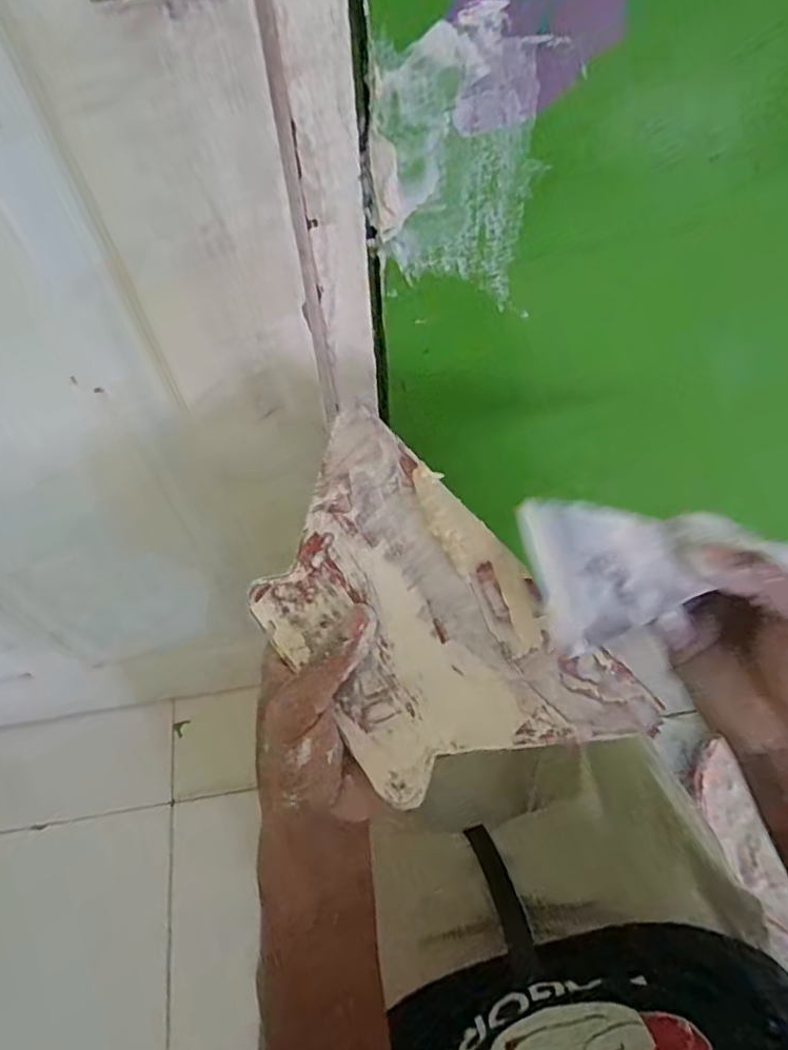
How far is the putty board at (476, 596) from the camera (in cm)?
31.5
